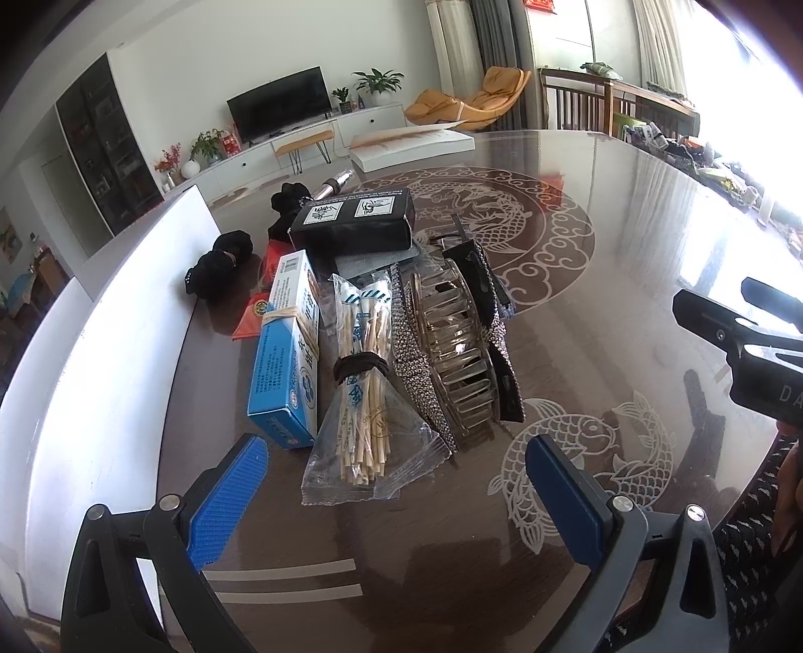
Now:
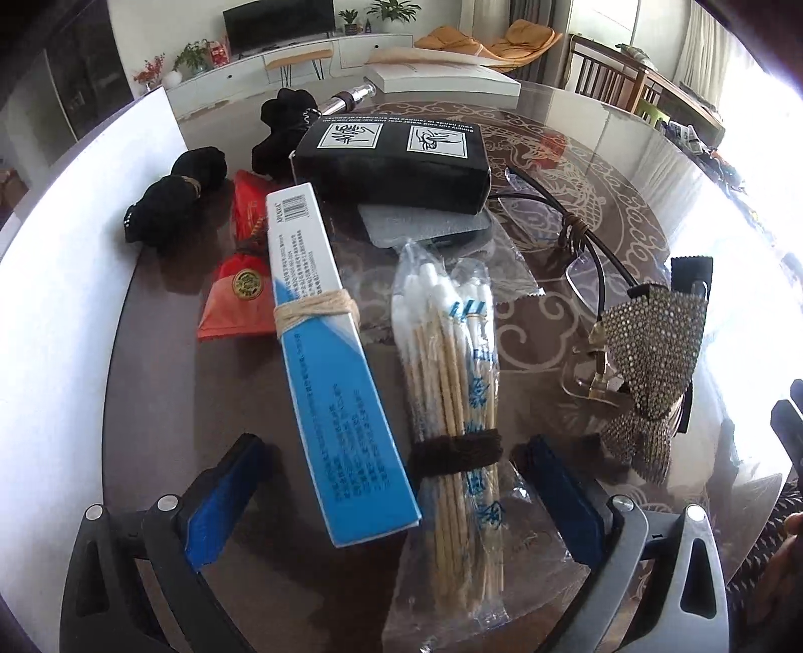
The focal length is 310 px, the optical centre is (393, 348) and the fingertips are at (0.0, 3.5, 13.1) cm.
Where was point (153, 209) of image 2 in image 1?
[205, 272]
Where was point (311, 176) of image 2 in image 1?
[304, 242]
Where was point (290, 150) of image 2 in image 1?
[288, 227]
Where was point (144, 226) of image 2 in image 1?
[199, 283]
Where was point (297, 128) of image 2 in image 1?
[296, 212]
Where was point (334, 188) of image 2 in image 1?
[317, 249]
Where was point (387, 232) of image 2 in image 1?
[351, 270]
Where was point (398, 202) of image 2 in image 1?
[360, 251]
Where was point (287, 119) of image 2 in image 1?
[290, 205]
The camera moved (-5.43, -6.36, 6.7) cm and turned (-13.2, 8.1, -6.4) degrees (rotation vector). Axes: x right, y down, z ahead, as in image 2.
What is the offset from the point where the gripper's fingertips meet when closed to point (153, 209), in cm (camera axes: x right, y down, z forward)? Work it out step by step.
In image 1: (205, 272)
Lens distortion: too large to triangulate
Depth by eye ~ 13.6 cm
Right of the camera ~ -15.1 cm
Down from the camera ~ -8.8 cm
Offset = (right, down, depth) - fingertips = (-15.1, -8.8, 13.6) - (0.0, 3.5, 13.1) = (-15.1, -12.3, 0.5) cm
Would the fingertips close on that exact spot? no
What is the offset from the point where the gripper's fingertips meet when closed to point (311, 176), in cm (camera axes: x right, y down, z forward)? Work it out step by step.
In image 1: (304, 242)
Lens distortion: large, but it has little effect on this depth
Without the rotation = (304, 242) rotated by (13.2, -8.1, 6.4) degrees = (259, 131)
Disparity in x = 259 - 311 = -52 px
Pixels from centre = 259 - 393 = -134 px
Depth = (focal length * move right - pixels from centre * move ahead) / disparity = (310 * (-5.43) - (-134) * 6.7) / (-52) = (-1683.3 - (-897.8)) / (-52) = -785.5 / (-52) = 15.1 cm
Right of the camera ~ -4.6 cm
Down from the camera ~ -9.8 cm
Offset = (right, down, depth) - fingertips = (-4.6, -9.8, 15.1) - (0.0, 3.5, 13.1) = (-4.6, -13.3, 2.0) cm
Would the fingertips close on that exact spot? no
